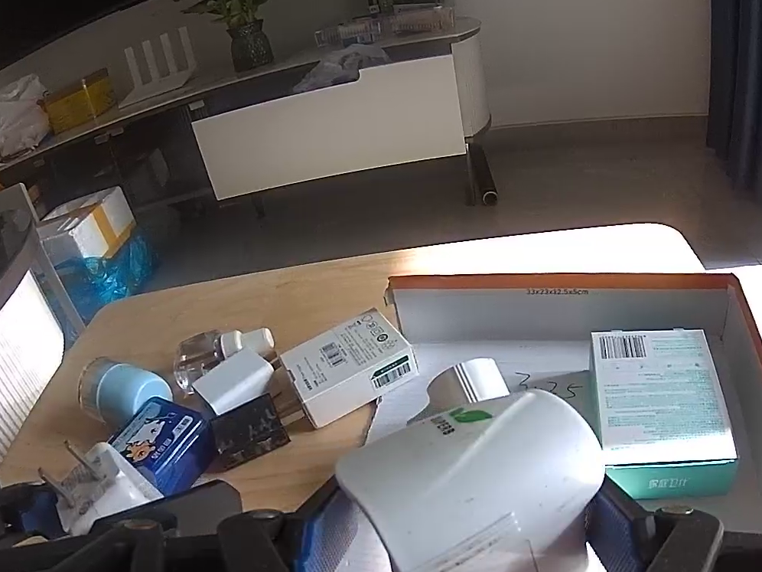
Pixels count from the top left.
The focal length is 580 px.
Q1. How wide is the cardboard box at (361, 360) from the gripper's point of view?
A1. 7.4 cm

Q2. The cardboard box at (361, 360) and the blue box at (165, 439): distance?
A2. 13.0 cm

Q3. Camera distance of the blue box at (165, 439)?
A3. 30.4 cm

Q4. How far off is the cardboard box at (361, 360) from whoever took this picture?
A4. 34.4 cm

